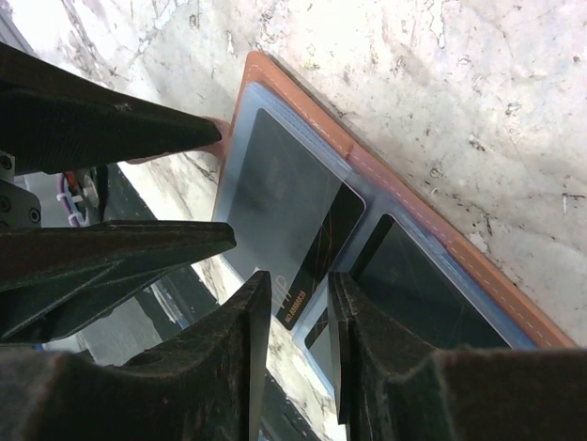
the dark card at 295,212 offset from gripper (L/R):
0.2 centimetres to the left
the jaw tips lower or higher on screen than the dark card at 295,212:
lower
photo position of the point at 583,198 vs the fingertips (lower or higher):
higher
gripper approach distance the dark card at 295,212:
2.5 centimetres
